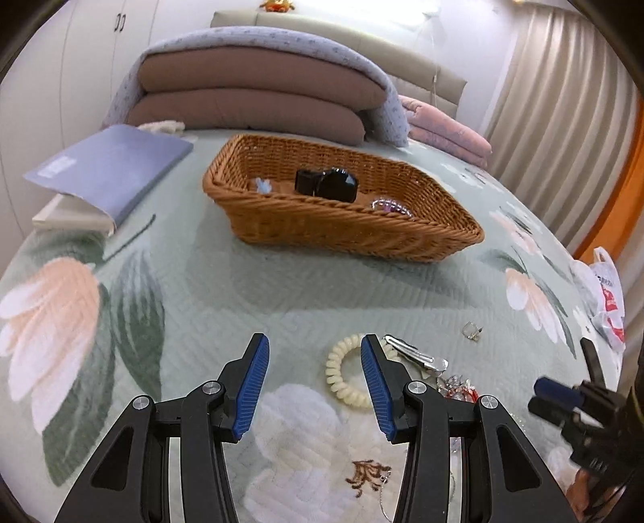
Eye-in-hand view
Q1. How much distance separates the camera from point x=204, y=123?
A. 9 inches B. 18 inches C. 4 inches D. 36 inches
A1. B

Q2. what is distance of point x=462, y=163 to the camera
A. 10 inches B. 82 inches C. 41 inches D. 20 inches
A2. C

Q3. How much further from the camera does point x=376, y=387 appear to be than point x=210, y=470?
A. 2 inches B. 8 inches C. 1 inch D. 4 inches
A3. A

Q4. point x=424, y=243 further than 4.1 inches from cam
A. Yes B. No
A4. A

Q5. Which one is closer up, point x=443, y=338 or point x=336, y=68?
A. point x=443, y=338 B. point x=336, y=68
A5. A

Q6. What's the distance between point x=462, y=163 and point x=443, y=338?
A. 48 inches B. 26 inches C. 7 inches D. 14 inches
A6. A

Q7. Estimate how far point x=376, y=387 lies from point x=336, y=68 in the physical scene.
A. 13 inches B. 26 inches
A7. B

